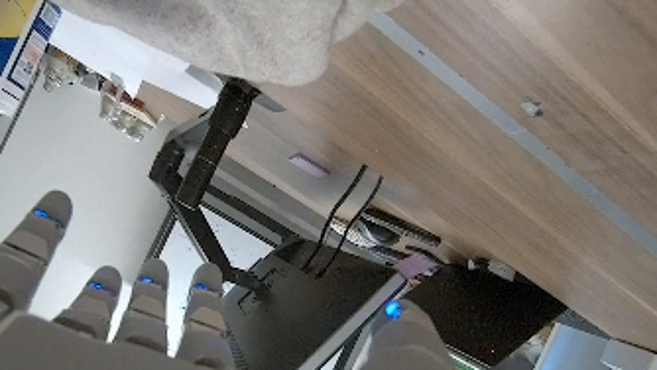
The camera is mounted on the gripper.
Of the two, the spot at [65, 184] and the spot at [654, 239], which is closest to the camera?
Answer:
spot at [654, 239]
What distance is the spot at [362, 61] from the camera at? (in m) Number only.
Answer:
0.39
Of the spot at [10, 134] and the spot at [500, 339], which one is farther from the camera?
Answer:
spot at [10, 134]
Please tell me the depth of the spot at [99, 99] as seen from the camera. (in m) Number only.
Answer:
1.95
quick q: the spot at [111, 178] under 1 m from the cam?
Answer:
no
